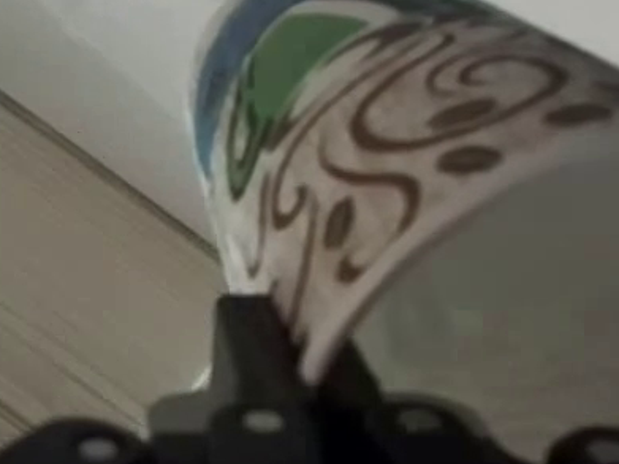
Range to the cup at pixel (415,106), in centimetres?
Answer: 15.8 cm
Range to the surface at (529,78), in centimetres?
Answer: 15.7 cm
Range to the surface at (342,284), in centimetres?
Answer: 14.5 cm
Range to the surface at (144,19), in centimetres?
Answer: 48.4 cm
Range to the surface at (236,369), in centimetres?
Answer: 14.6 cm
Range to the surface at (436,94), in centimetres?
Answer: 15.9 cm
